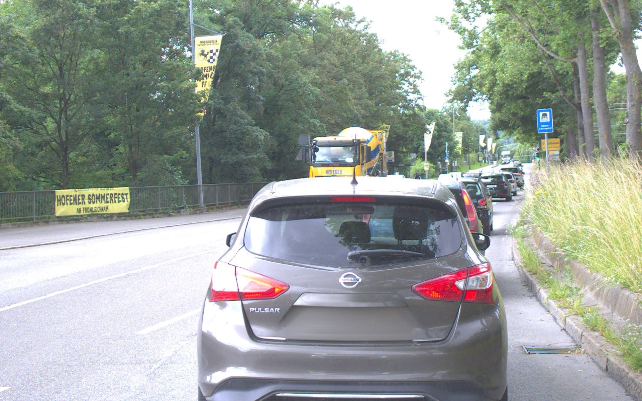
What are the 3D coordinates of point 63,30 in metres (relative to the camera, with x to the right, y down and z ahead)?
(-9.80, -6.31, 43.90)

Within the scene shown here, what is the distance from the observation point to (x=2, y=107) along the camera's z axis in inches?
1616

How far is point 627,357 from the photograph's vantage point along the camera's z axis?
8622 mm

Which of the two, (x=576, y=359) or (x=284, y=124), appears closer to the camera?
(x=576, y=359)

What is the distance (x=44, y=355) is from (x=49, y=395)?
1909 millimetres

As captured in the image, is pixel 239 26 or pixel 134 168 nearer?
pixel 134 168

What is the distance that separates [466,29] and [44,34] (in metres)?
16.0

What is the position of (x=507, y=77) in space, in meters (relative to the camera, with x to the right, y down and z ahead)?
(8.89, -5.59, 54.15)

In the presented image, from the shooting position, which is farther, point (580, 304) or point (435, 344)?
point (580, 304)

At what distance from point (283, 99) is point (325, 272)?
55169 millimetres

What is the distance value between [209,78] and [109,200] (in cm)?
720

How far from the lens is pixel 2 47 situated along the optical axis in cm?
4173

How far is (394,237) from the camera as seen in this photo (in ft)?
20.1

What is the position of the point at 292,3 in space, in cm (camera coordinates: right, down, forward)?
(-155, -1120, 6691)

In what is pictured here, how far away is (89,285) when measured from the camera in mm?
16053

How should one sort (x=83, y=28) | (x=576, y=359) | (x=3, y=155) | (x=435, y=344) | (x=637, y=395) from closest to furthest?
(x=435, y=344) < (x=637, y=395) < (x=576, y=359) < (x=3, y=155) < (x=83, y=28)

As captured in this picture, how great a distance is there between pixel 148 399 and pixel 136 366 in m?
1.43

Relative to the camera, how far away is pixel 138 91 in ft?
147

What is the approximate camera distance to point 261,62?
56658 mm

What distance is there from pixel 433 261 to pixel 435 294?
228 millimetres

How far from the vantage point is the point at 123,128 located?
53831 millimetres

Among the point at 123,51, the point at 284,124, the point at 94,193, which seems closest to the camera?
the point at 94,193

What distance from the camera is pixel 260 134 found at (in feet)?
179
